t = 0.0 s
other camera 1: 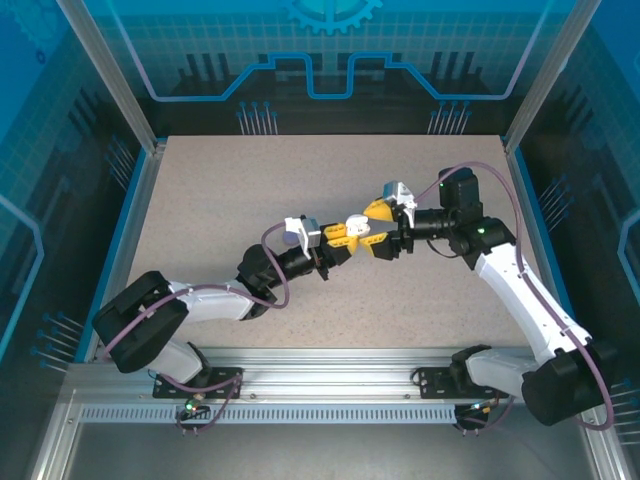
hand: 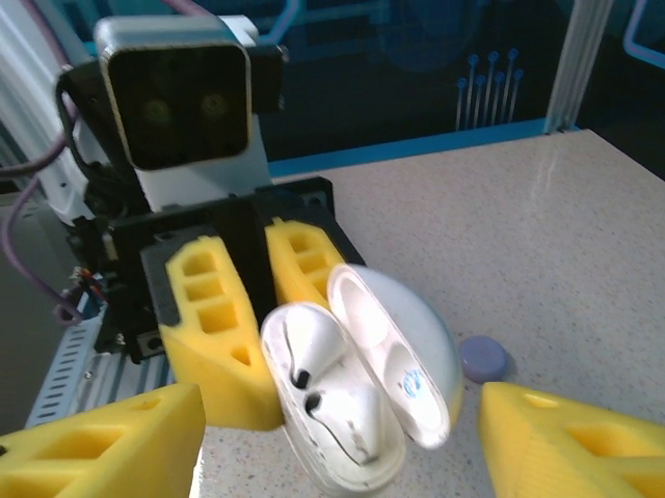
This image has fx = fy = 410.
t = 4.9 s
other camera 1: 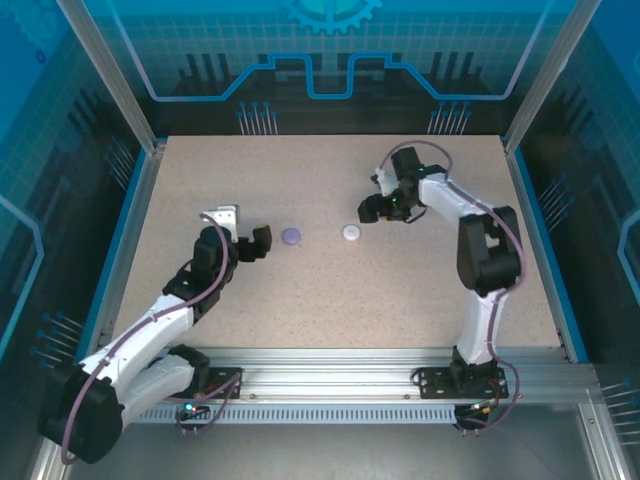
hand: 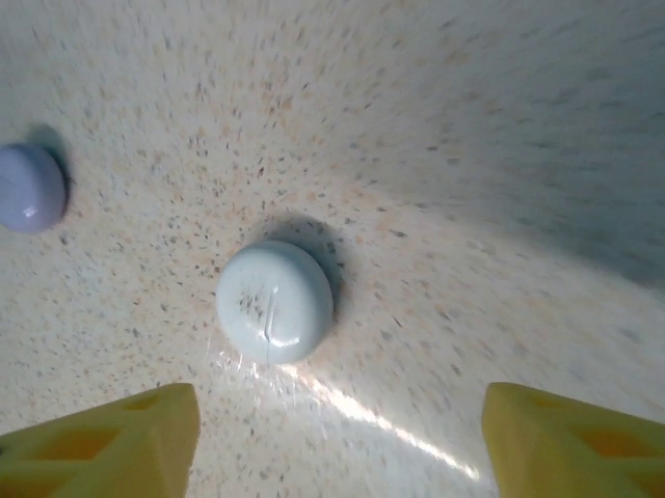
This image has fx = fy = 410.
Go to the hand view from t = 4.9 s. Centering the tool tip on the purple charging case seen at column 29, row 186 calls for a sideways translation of 15.9 centimetres to the left.
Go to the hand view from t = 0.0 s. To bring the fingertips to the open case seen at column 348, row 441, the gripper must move 0.2 centimetres to the right, 0.1 centimetres down and 0.9 centimetres back.
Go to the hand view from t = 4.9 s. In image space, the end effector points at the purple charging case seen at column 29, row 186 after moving up.
